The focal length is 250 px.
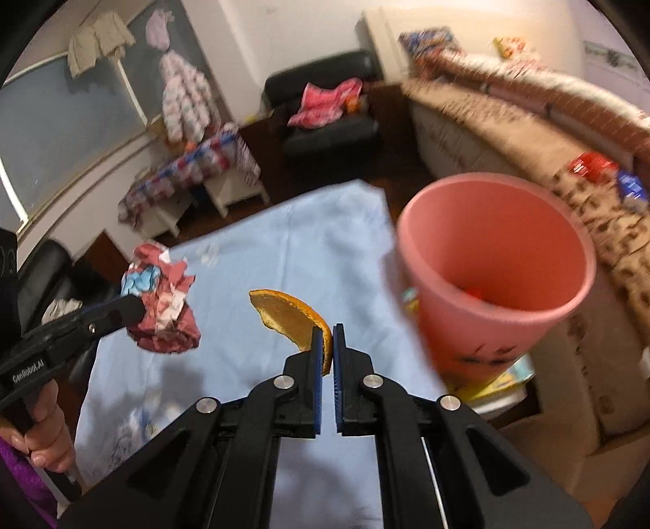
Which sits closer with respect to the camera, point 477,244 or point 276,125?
point 477,244

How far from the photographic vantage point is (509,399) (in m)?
0.295

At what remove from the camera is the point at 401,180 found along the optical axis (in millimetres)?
1303

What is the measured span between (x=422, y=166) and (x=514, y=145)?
3.141 feet

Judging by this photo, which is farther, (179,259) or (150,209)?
(150,209)

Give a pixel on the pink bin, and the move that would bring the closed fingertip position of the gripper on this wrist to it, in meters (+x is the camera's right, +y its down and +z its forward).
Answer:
(496, 261), offset (0.255, -0.048, 0.186)

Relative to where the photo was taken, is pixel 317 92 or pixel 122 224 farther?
pixel 122 224

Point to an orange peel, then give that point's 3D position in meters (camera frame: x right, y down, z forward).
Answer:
(291, 315), at (-0.019, 0.026, 0.136)

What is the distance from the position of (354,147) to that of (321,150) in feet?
0.565

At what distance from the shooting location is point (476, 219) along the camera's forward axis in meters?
0.301

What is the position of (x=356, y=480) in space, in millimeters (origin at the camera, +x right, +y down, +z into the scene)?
(22, 151, 130)

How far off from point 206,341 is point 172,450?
25.0 cm

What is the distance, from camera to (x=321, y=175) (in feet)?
4.445

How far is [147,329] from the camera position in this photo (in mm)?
120

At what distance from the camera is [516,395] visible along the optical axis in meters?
0.293

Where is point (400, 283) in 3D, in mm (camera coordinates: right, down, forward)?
(79, 16, 258)

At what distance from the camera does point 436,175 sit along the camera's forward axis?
1.036 metres

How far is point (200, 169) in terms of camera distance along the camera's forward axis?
1.351 metres

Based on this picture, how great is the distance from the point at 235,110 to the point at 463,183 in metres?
1.978
